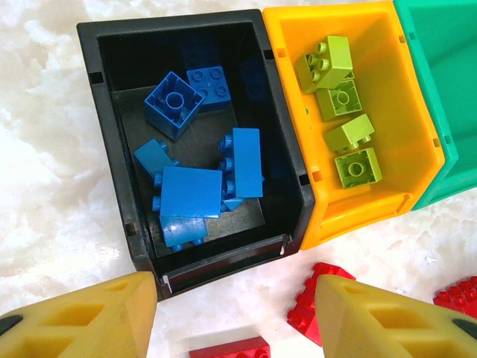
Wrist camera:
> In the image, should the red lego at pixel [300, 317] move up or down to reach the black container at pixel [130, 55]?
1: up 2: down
1
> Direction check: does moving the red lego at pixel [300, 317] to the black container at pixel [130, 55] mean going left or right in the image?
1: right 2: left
2
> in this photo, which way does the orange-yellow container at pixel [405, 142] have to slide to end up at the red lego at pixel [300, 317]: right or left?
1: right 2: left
2
